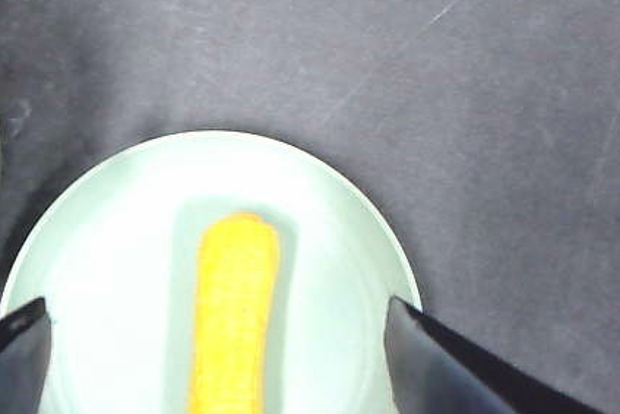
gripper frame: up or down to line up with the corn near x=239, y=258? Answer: down
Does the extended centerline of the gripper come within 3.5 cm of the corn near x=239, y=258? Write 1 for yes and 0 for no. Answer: 0
